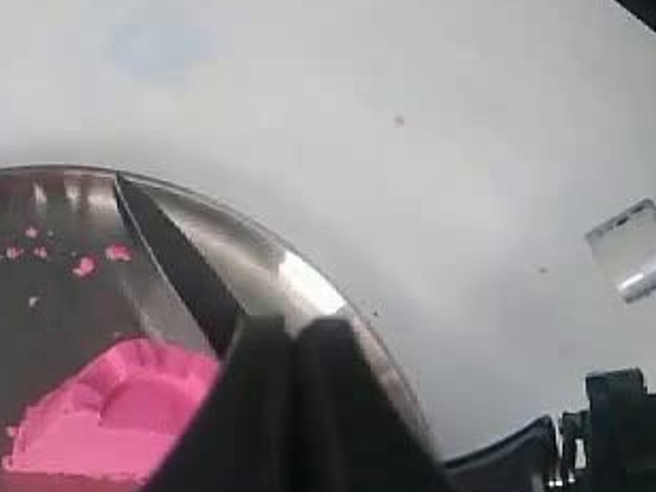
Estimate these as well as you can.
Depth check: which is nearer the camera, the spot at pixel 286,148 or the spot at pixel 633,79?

the spot at pixel 286,148

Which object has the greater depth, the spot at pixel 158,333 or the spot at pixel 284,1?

the spot at pixel 284,1

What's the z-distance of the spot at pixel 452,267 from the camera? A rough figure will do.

48 cm

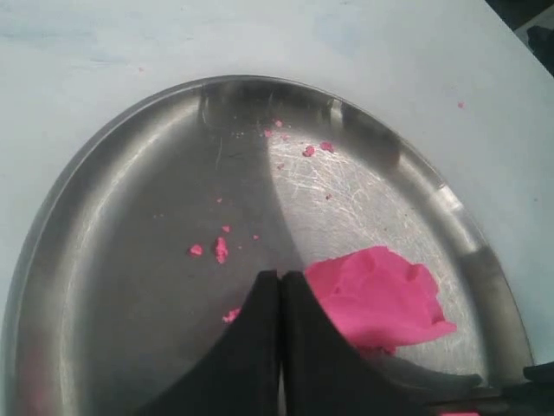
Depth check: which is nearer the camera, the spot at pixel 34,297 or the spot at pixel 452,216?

the spot at pixel 34,297

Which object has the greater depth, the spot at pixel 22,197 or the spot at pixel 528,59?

the spot at pixel 528,59

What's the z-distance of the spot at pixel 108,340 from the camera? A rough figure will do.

15 cm

